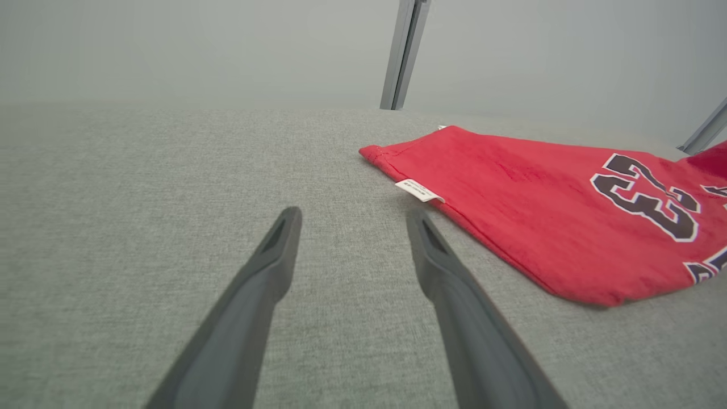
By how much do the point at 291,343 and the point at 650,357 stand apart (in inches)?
7.60

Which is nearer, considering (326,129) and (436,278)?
(436,278)

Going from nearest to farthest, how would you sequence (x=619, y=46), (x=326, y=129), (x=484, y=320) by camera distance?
(x=484, y=320) < (x=326, y=129) < (x=619, y=46)

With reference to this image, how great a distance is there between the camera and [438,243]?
0.285 ft

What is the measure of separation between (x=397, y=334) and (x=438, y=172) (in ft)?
0.443

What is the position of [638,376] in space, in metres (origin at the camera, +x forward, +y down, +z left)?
(0.134, 0.094, -0.143)

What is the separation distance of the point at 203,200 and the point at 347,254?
105 millimetres

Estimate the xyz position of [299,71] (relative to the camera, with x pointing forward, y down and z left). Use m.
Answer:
(0.591, -0.267, 0.135)

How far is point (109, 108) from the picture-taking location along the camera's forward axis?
10.92 inches

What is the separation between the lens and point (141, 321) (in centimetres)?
12.4

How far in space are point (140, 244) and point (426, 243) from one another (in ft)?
0.529

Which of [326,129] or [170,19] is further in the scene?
[170,19]

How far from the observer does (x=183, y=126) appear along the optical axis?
0.855 ft

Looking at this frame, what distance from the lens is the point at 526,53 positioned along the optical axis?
0.646m

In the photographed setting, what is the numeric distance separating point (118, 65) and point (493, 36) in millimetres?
793

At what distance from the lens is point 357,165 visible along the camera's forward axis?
0.237m

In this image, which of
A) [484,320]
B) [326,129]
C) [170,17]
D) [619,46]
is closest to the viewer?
[484,320]

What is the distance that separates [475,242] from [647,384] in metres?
0.111

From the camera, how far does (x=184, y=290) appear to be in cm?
13.8

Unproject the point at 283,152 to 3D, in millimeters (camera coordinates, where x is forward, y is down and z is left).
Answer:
(242, -38, 69)

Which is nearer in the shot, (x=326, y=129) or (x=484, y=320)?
(x=484, y=320)

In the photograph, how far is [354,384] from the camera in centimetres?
11.8

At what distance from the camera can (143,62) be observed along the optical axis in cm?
53.8
